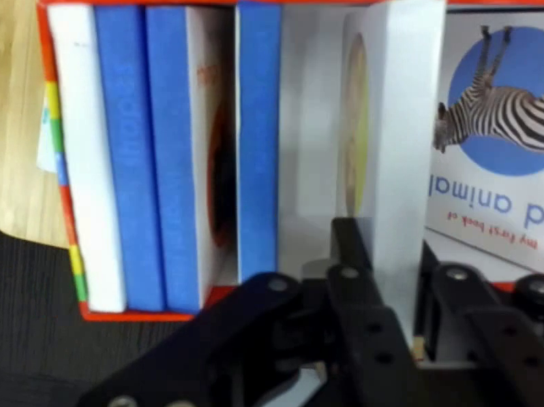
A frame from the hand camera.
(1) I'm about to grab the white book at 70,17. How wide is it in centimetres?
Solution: The white book at 70,17 measures 1.3 cm across.
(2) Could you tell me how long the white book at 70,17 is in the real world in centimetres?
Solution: The longest measurement of the white book at 70,17 is around 9.6 cm.
